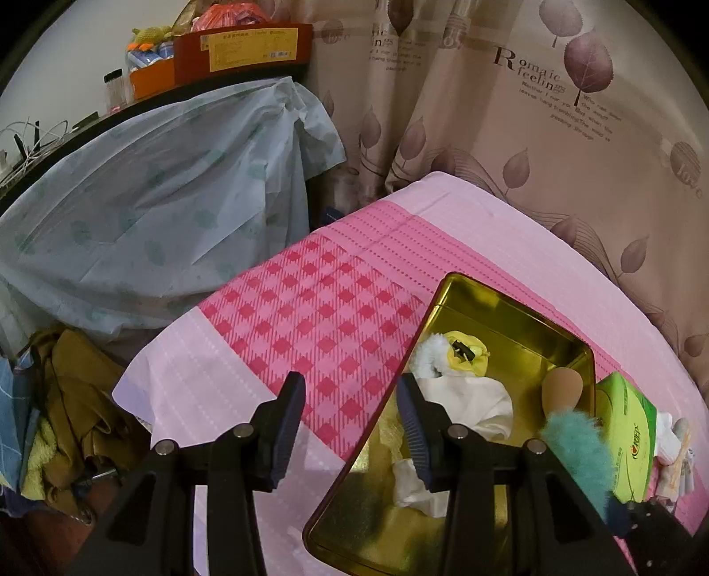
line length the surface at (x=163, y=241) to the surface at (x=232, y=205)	7.4 inches.
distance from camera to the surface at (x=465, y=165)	18.5 inches.
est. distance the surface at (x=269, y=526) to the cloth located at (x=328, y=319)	7.0 inches.
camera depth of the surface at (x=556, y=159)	12.8 inches.
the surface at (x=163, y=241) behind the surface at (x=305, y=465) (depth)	13.8 inches.
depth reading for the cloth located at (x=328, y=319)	9.5 inches.
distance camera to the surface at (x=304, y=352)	8.6 inches.
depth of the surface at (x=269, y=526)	5.2 inches.
